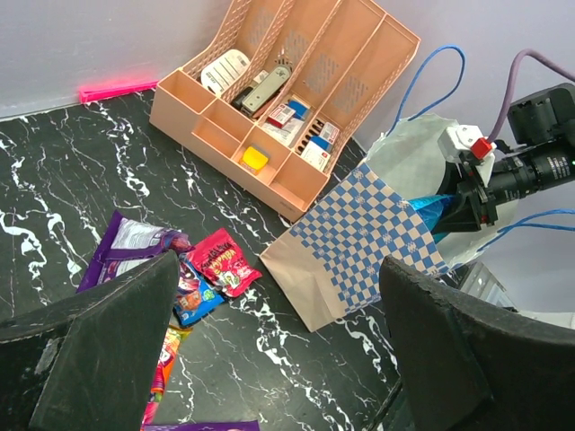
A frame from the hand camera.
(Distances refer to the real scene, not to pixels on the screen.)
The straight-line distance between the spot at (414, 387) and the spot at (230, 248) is 48.4 cm.
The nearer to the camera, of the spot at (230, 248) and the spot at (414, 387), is the spot at (414, 387).
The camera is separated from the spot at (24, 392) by 6.2 cm.
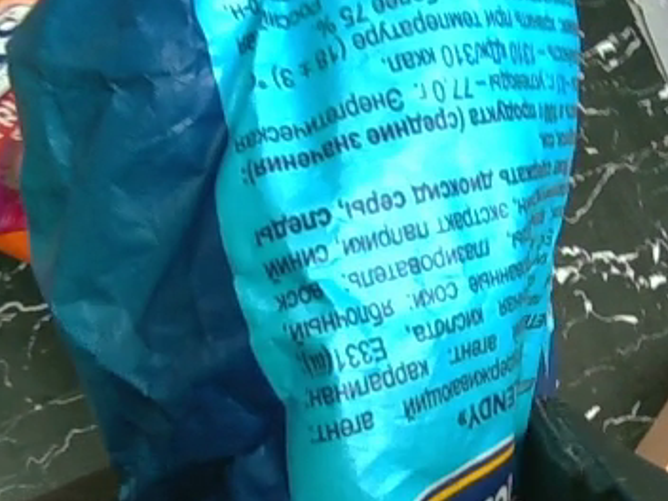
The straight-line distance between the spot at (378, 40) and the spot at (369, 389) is 3.9 cm.
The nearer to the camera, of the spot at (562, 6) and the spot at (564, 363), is the spot at (562, 6).
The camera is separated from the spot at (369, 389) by 8.4 cm.
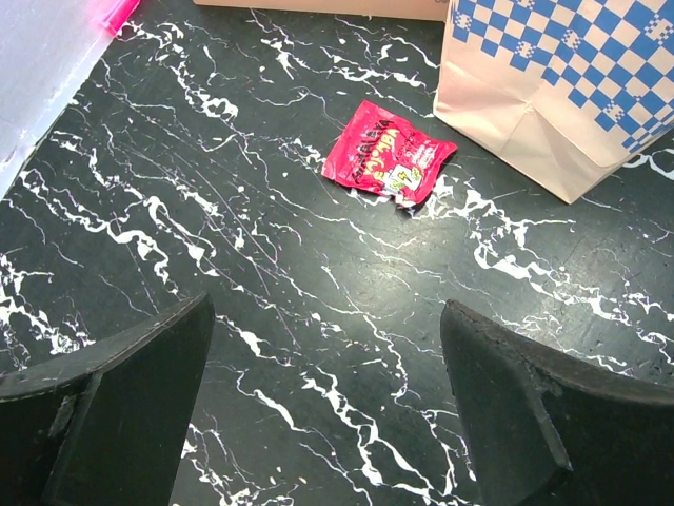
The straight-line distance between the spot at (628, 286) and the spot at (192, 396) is 36.7 cm.
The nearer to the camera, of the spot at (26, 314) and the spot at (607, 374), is the spot at (607, 374).
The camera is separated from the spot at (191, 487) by 38.9 cm.
